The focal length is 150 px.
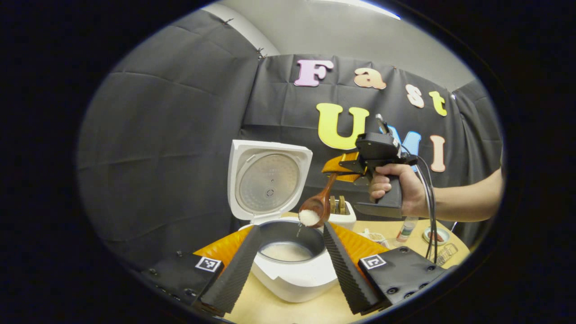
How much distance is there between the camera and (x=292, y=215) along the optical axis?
850 mm

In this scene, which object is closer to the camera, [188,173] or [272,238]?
[272,238]

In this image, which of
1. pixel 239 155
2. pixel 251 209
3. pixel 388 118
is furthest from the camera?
pixel 388 118

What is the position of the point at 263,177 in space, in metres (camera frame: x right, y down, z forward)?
(-0.069, 0.042, 0.392)

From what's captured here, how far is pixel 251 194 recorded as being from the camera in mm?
387

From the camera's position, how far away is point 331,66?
0.881m

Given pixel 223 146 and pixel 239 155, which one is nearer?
pixel 239 155

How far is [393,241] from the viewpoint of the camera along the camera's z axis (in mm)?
456

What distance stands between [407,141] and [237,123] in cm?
124.4

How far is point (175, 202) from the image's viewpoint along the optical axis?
1.820 ft

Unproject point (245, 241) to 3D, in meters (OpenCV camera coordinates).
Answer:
(-0.038, 0.076, 0.104)

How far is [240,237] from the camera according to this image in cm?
11.0

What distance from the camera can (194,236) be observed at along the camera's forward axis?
63.7 centimetres

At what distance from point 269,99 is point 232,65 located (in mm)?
432

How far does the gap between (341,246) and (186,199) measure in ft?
2.687

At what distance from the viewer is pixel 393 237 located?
1.617 feet

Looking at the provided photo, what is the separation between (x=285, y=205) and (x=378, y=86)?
1.152 meters

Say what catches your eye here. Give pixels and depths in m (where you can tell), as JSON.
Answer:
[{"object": "bottle", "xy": [406, 229]}, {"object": "wooden spoon", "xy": [317, 208]}, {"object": "white rice cooker", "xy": [294, 274]}, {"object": "small dish", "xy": [444, 237]}, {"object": "inner pot", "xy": [288, 251], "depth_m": 0.408}]
